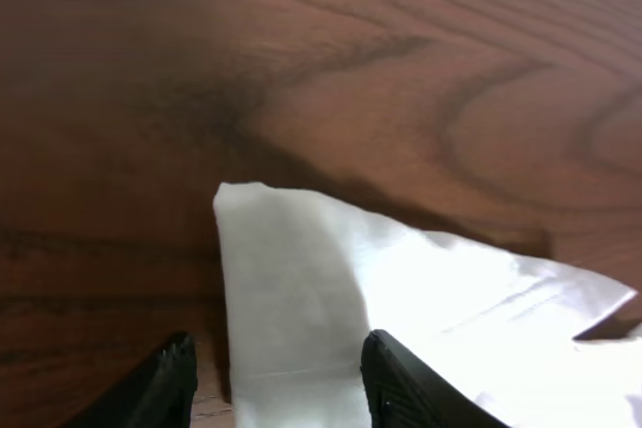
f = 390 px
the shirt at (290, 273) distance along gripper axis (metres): 0.03
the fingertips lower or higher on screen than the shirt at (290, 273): lower
